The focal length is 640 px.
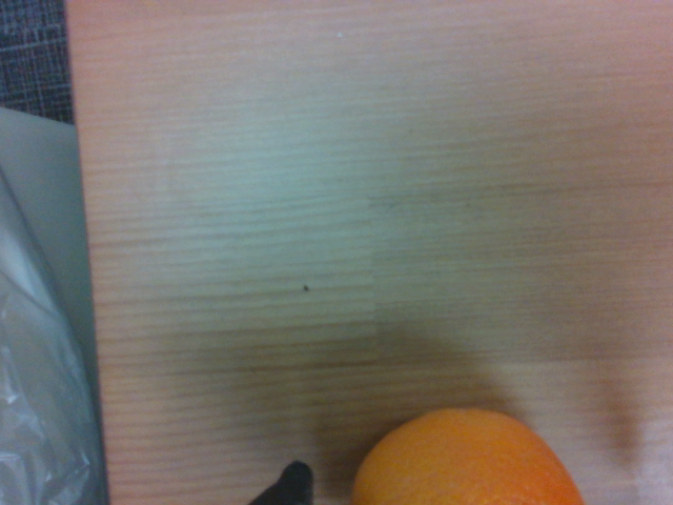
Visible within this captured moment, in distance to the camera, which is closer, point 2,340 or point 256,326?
point 256,326

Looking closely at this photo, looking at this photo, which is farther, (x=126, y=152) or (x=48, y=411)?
(x=48, y=411)

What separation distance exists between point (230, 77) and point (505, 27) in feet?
0.22

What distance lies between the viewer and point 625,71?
154 mm

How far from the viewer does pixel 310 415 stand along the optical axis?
0.534ft

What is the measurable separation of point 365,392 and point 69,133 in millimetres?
296

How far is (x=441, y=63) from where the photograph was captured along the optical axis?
0.510ft

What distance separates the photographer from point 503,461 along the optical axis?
12.0 cm

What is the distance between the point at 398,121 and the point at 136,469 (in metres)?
0.11

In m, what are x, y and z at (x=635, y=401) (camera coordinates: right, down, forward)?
(0.074, 0.037, 0.159)

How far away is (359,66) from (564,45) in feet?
0.16

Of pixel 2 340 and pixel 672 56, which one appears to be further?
pixel 2 340

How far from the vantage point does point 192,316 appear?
0.533ft

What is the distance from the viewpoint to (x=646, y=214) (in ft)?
0.51

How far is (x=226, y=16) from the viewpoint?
15.6 cm

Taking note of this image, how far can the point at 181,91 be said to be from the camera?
158 millimetres

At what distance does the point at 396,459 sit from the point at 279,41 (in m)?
0.10

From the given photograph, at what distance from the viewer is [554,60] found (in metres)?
0.15

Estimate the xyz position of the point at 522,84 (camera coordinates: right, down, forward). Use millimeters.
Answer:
(45, -41, 155)

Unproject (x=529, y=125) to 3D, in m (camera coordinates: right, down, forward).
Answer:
(0.047, -0.031, 0.156)

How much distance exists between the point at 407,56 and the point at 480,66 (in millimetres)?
18
